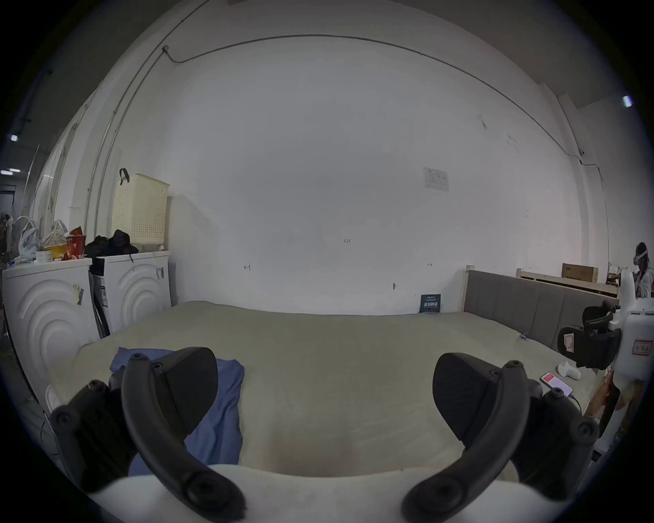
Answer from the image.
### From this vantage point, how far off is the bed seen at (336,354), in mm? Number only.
607

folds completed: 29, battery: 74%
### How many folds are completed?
29 folds

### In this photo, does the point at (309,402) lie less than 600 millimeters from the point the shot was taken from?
Yes

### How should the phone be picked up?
Grip it gently by its edges, without pressing on the screen.

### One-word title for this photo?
Bedroom

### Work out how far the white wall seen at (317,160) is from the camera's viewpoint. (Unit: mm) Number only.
1035

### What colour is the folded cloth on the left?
The cloth is blue.

